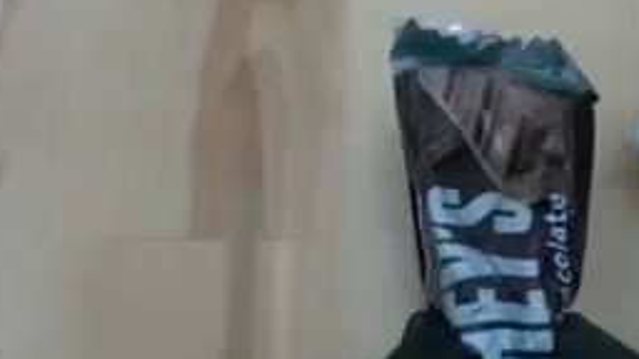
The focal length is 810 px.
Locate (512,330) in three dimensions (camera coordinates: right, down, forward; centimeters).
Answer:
(2.3, 1.8, 9.2)

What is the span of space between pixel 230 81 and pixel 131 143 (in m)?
0.018

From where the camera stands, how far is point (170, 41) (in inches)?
5.35

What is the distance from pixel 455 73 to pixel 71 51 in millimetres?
65

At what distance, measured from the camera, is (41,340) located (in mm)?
118

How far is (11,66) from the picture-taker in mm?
136

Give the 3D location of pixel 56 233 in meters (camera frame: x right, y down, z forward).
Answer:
(-0.038, 0.008, 0.124)

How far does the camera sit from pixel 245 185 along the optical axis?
125 millimetres

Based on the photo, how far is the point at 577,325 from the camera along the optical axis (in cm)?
9.7

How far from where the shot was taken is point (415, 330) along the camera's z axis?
9.8 cm

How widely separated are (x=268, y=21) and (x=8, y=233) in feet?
0.169

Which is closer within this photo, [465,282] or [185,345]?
[465,282]

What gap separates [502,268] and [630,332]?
0.029 meters

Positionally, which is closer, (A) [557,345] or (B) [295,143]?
(A) [557,345]

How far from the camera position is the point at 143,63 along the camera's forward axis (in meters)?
0.135

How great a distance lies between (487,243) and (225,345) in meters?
0.041

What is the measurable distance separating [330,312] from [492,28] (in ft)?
0.177

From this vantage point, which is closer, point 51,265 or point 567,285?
point 567,285

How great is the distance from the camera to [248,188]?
0.124 meters

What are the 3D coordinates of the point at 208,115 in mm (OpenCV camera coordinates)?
(-17, -10, 130)

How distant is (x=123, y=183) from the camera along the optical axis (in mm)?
127
